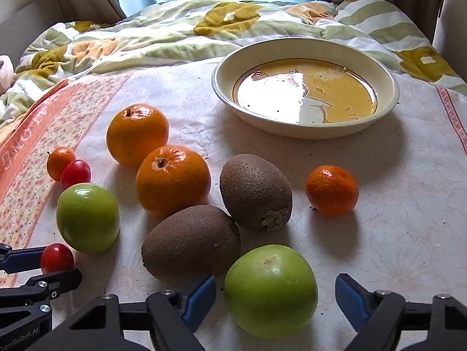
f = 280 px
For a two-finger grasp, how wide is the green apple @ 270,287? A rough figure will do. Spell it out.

five centimetres

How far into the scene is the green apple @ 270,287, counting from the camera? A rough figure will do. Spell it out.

thirteen centimetres

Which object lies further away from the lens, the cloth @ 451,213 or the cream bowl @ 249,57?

the cream bowl

